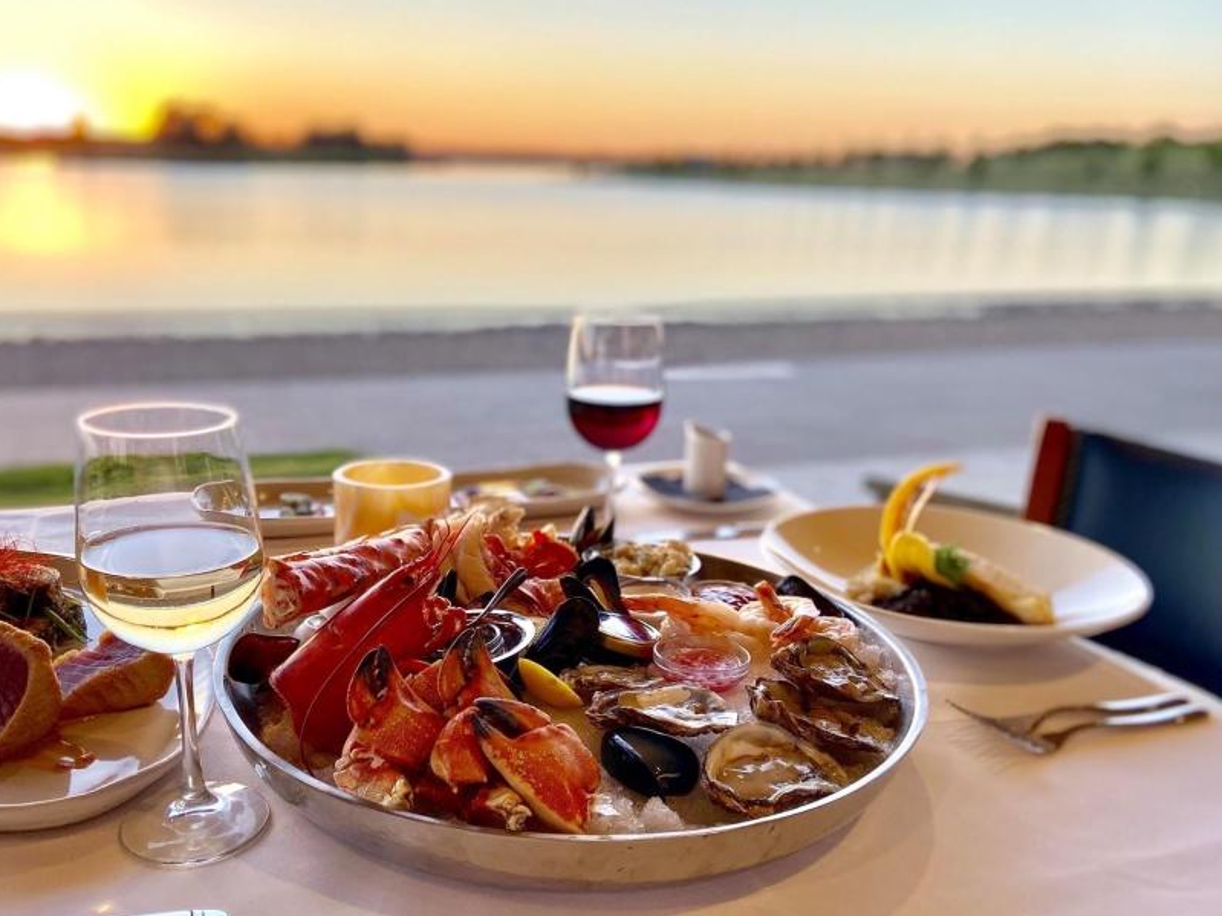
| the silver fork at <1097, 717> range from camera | 31 inches |
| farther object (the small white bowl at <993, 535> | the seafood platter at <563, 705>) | the small white bowl |
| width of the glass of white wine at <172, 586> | 3 inches |
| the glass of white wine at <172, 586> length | 8 inches |
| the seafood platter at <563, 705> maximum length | 14 inches |
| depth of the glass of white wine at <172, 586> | 23 inches |
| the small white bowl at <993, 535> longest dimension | 12 inches |
